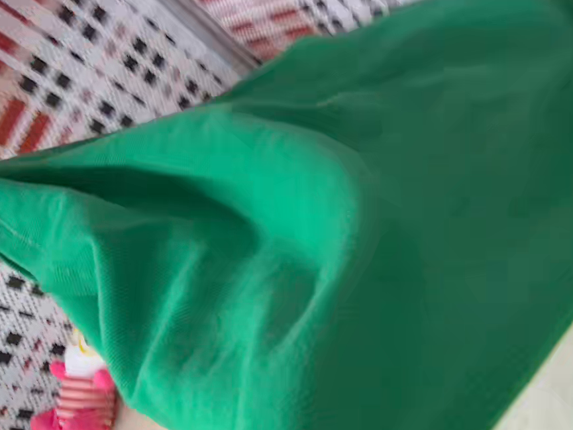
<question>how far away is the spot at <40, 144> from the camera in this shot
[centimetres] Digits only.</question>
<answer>70.5</answer>
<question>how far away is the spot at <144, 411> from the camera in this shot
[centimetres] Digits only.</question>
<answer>15.9</answer>
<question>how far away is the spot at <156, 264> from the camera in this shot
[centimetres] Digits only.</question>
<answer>18.1</answer>
